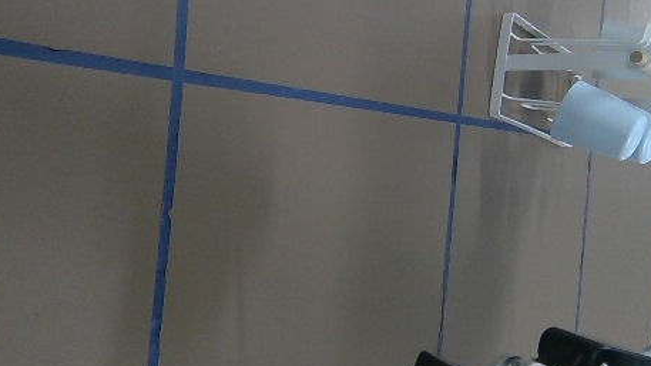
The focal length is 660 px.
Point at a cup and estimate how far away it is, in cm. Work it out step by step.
Pixel: (593, 118)
Endpoints: (588, 149), (612, 95)
Span in pixels = sqrt((612 - 588)^2 + (149 - 95)^2) = 59 px
Real span: about 6.9 cm
Depth = focal length * real span / span in pixels = 660 * 6.9 / 59 = 77.2 cm
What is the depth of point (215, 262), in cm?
52.8
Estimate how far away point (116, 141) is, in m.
0.459
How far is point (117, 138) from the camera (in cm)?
46.0
